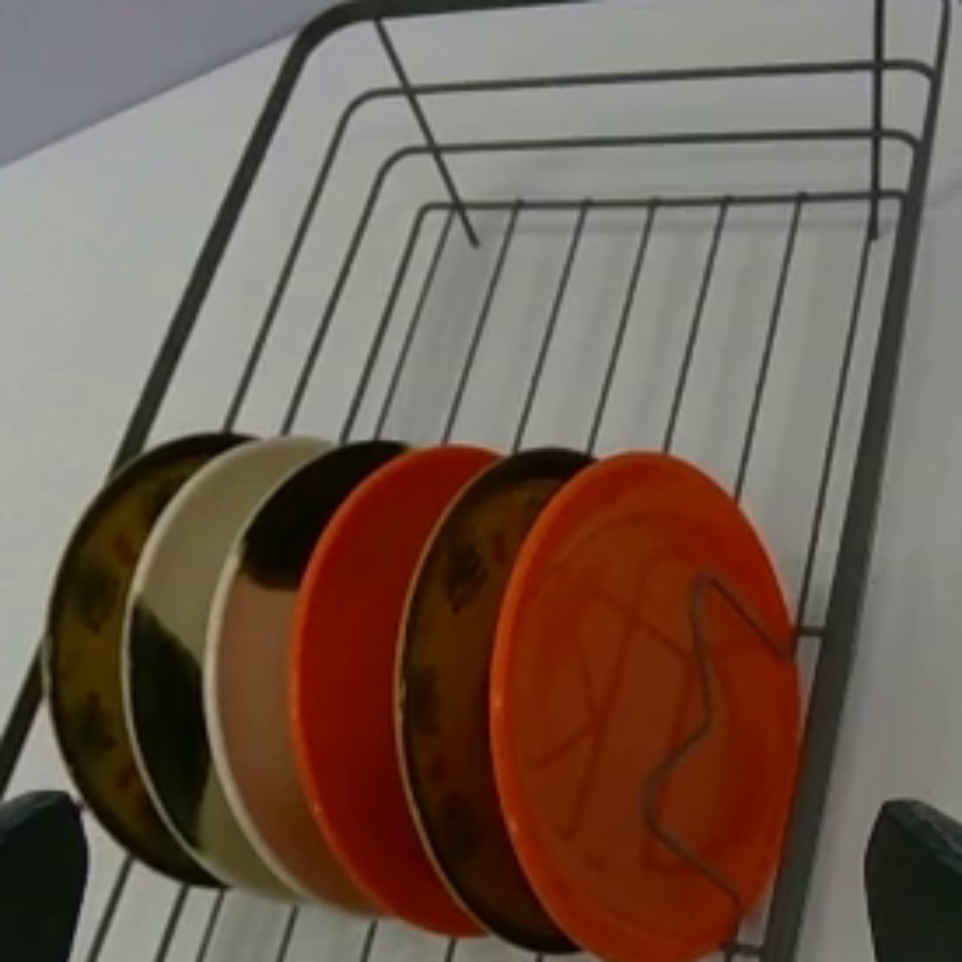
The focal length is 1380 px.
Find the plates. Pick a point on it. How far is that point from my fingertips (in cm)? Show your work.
Where the fingertips would meet: at (466, 831), depth ≈ 14.9 cm
Plates: at (421, 697), depth ≈ 35.8 cm
Ahead = object depth - fingertip depth = 35.8 - 14.9 = 20.9 cm
Right of the fingertips ≈ -2.0 cm
Down from the fingertips ≈ -0.8 cm
Distance = √(ahead² + right² + down²) = √(20.9² + (-2.0)² + (-0.8)²) = 21.0 cm
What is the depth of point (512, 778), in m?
0.343
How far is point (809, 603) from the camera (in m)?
0.484
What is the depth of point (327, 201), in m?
0.652
